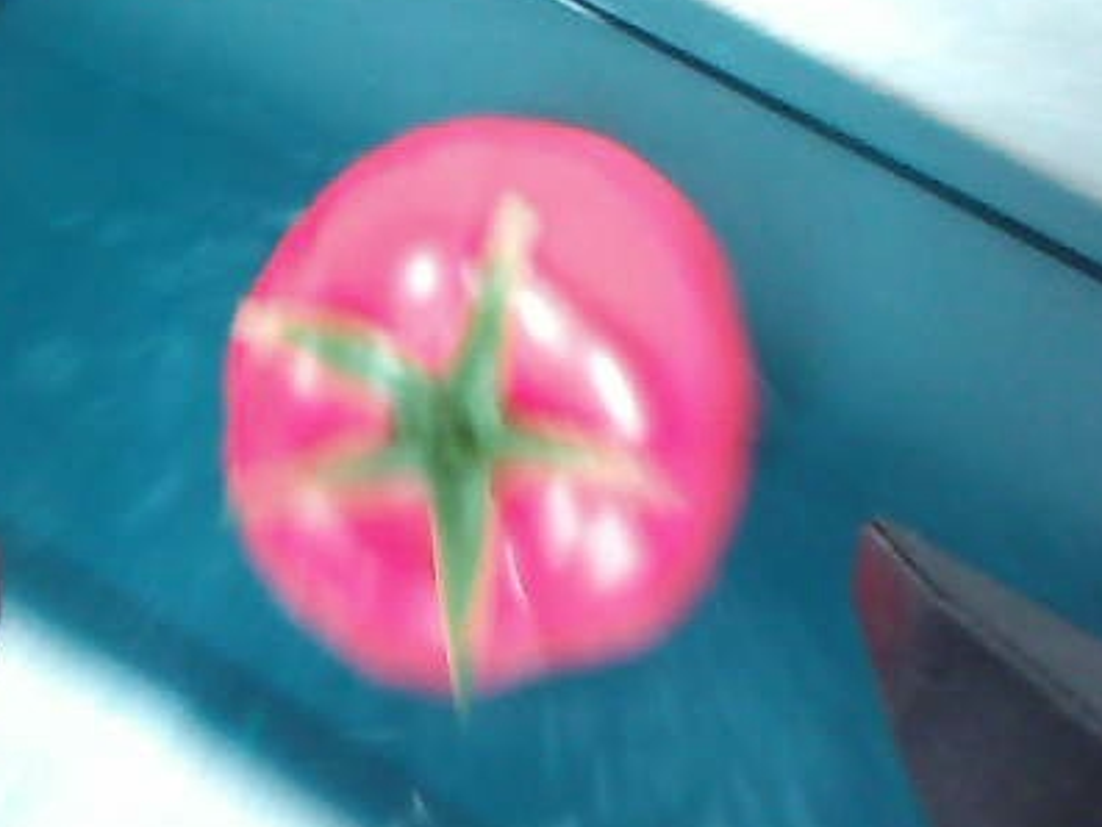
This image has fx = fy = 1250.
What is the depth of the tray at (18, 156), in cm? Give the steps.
Actual size ≈ 15.2 cm
Opposite edges: (321, 781), (725, 15)
Apparent size = √((725 − 321)² + (781 − 15)²) = 866 px
Distance = focal length × actual size / apparent size = 1250 × 15.2 / 866 = 21.9 cm
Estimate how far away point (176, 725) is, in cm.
21.5
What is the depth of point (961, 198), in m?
0.221
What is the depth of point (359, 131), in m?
0.232
